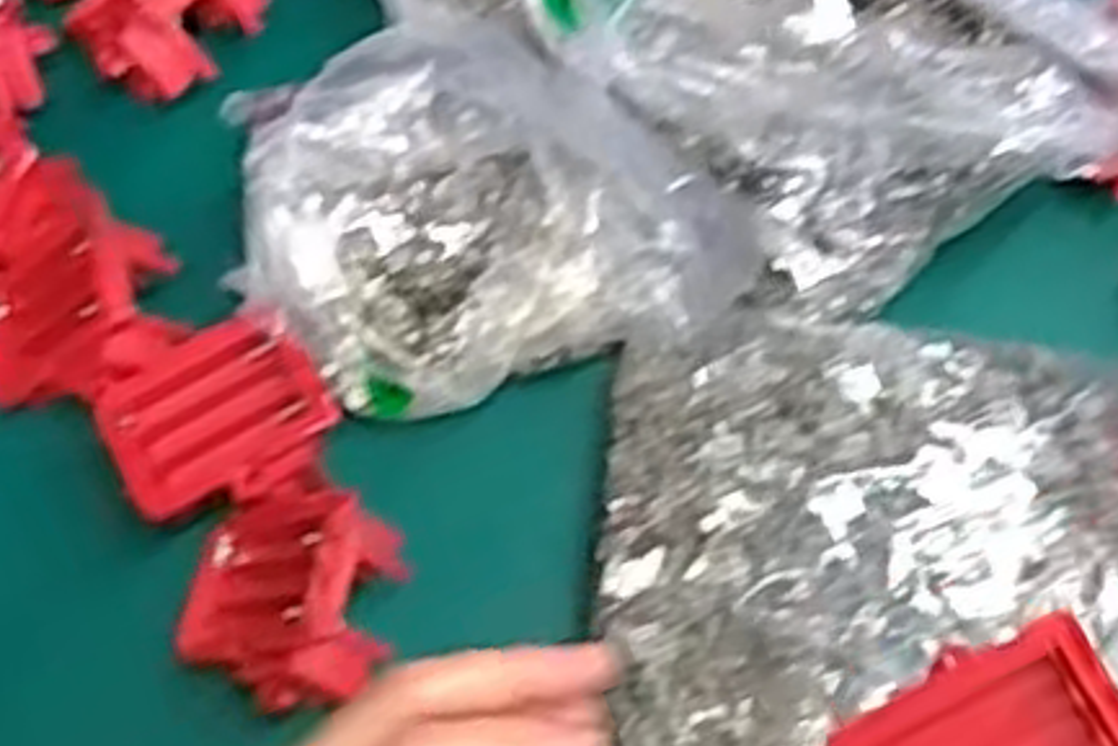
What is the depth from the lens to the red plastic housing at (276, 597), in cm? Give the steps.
Edge pixels: (290, 483), (290, 714)
Physical span across the view ≈ 7.0 cm
Span in the image = 714 − 483 = 231 px
Focal length ≈ 1570 px
Distance = focal length × physical span / span in the image = 1570 × 7.0 / 231 = 47.6 cm
